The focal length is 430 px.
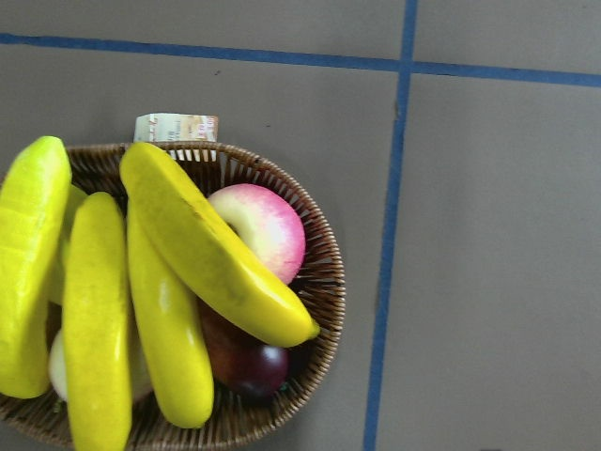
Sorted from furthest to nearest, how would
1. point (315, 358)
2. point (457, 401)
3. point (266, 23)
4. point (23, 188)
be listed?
point (266, 23) → point (457, 401) → point (315, 358) → point (23, 188)

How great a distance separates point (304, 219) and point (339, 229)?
0.142ft

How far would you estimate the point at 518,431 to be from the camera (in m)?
0.338

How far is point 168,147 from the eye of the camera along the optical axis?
328 millimetres

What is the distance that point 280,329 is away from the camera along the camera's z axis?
262 millimetres

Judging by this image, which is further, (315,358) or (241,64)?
(241,64)

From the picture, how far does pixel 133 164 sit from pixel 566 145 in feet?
1.076

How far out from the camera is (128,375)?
0.266 meters

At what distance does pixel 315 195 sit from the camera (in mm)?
362

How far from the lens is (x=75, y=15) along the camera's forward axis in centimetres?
38.9

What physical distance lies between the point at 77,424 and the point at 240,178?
195mm

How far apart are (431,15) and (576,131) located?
149 mm

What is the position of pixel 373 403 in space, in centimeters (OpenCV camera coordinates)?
(5.8, 14.4, 34.9)

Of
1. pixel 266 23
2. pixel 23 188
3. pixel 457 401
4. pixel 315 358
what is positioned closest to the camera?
pixel 23 188

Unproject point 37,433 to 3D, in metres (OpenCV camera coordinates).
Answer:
(-0.195, 0.155, 0.319)

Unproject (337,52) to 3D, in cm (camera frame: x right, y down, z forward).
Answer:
(3.0, -14.5, 36.5)

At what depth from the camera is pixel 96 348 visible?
25.6cm

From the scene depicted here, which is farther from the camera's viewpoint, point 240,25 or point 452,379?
point 240,25

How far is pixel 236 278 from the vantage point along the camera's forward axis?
0.249 metres

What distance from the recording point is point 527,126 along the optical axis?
348 mm

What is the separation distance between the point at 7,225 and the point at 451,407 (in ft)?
1.124

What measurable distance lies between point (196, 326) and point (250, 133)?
171mm

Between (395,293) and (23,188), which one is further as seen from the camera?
(395,293)
